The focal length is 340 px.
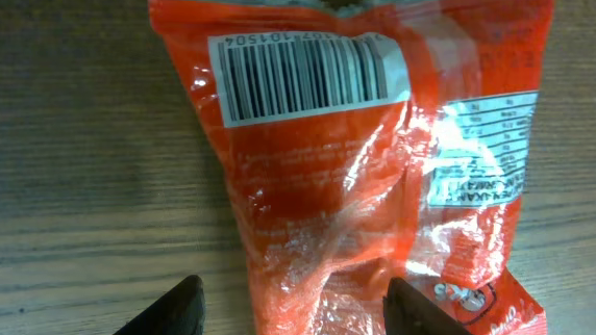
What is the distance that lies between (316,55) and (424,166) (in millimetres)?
44

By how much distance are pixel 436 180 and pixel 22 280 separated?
14.0 centimetres

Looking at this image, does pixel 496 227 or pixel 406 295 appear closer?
pixel 406 295

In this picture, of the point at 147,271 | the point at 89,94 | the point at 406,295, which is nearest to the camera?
the point at 406,295

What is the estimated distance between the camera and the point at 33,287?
11.6 centimetres

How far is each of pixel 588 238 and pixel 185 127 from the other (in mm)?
190

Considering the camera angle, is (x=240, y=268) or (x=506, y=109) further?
(x=240, y=268)

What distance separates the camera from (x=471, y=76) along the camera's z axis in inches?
3.45

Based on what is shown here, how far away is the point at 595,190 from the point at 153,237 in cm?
19.1

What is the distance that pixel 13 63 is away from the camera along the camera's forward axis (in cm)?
9.4

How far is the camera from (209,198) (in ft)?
0.389

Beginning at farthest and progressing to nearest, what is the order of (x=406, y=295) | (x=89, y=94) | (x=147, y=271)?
1. (x=147, y=271)
2. (x=89, y=94)
3. (x=406, y=295)

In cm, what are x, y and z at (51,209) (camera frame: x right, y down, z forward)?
(-8.1, 1.4, 10.9)

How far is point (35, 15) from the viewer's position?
92mm

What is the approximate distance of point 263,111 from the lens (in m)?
0.076

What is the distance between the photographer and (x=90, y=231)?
0.373 feet

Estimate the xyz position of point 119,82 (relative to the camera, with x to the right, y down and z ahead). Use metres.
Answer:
(-0.054, -0.026, 0.102)

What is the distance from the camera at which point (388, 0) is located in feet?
0.338

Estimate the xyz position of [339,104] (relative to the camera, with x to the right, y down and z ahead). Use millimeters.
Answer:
(9, -14, 77)

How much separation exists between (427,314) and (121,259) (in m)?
0.103

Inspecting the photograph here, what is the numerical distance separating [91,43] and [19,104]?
0.093ft

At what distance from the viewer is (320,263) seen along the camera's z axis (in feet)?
0.309

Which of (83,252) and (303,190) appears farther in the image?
(83,252)
